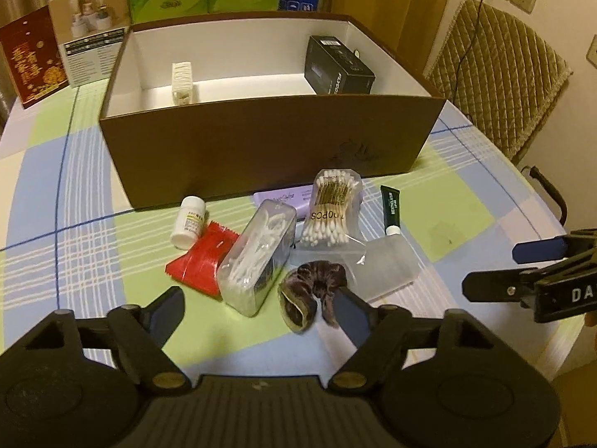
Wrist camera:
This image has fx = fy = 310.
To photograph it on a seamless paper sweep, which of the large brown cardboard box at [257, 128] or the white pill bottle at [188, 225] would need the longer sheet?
The large brown cardboard box
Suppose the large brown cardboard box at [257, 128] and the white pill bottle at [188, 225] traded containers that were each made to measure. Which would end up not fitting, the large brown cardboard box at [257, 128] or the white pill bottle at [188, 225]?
The large brown cardboard box
